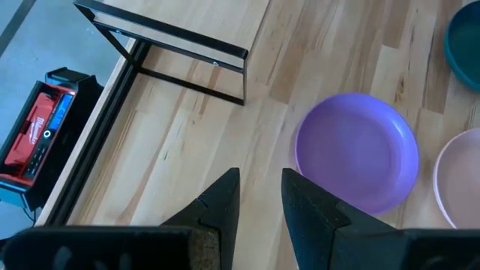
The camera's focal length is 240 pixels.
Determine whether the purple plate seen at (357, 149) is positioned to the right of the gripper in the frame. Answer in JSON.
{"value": true}
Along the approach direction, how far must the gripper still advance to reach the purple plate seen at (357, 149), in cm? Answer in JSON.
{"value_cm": 28.1}
